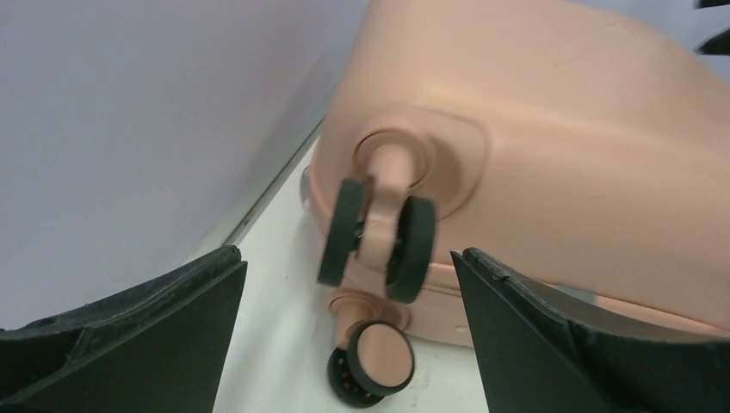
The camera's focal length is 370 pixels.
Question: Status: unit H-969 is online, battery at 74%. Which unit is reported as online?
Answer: Unit H-969 is reported as online.

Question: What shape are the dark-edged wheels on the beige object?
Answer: Round, like discs

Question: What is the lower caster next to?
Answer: The lower caster is next to another caster that sits just above it.

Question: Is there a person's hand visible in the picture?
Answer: No

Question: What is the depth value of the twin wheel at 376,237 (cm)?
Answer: 17.8 cm

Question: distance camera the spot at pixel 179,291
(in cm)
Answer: 9.8 cm

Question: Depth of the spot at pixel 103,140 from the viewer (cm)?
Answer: 21.2 cm

